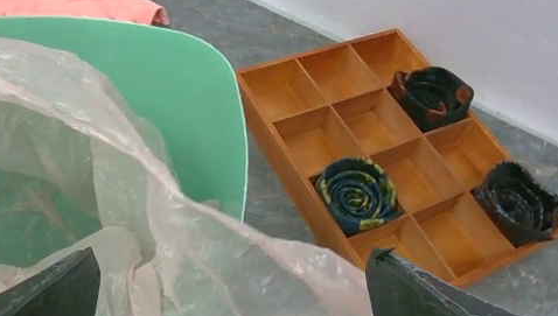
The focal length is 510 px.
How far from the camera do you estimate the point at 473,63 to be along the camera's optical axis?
0.737 m

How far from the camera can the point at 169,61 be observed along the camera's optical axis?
352 millimetres

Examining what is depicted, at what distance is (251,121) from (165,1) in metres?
0.265

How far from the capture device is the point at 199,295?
0.720 ft

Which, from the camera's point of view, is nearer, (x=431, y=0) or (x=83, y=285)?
(x=83, y=285)

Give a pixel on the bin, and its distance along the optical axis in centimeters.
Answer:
[175,74], 35.4 centimeters

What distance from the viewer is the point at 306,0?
78.3cm

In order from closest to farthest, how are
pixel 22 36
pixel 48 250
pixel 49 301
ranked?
pixel 49 301 < pixel 22 36 < pixel 48 250

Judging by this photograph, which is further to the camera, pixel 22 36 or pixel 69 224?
pixel 69 224

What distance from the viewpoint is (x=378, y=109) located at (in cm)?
67.3

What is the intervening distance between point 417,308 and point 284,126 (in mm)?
507

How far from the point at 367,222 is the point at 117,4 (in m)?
0.465

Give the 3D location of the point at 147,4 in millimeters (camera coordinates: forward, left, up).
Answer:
(717, 186, 216)

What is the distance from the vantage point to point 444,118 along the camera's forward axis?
2.050ft

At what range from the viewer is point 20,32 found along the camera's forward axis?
327 mm

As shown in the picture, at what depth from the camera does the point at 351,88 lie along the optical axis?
0.690 m

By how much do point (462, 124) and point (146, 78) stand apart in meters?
0.430

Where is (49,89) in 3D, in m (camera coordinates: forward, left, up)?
(0.250, 0.116, 0.035)
